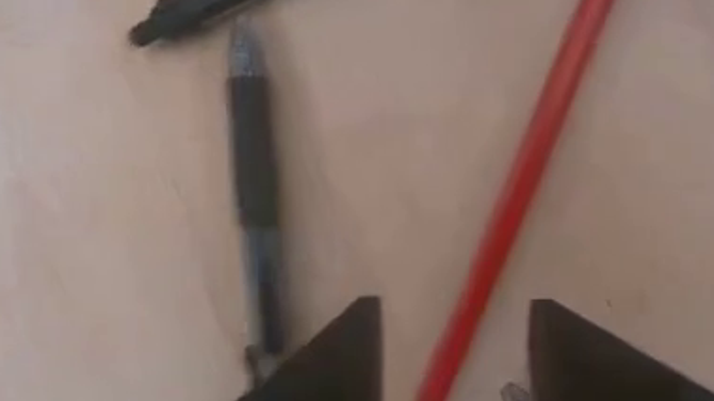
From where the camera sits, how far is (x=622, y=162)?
0.142 m

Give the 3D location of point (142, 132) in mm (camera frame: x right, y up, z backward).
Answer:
(-61, 19, -183)

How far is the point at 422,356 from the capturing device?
6.23 inches

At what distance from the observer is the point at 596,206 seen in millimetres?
144

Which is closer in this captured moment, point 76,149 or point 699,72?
point 699,72

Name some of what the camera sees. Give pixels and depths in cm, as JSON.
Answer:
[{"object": "red pencil", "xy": [502, 232], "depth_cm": 14.8}]

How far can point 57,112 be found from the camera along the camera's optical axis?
0.628ft

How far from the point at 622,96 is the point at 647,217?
0.096ft

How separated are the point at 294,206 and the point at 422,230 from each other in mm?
36

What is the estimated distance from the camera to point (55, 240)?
194mm

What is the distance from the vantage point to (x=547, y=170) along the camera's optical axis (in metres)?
0.147

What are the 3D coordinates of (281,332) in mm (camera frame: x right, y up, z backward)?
(-20, -36, -167)

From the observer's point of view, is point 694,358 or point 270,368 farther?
point 270,368

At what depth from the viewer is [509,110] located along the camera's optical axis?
0.150 m

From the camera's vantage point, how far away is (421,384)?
15.8 cm

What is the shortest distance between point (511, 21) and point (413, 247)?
6.1cm

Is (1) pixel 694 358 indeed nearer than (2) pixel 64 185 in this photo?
Yes

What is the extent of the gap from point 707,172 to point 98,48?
16.8cm
